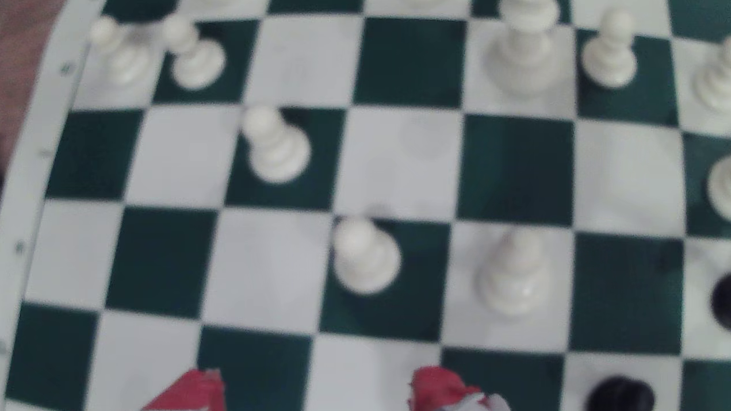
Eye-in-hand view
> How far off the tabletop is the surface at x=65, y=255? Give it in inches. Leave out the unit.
0.0
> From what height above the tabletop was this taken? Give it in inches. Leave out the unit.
8.1
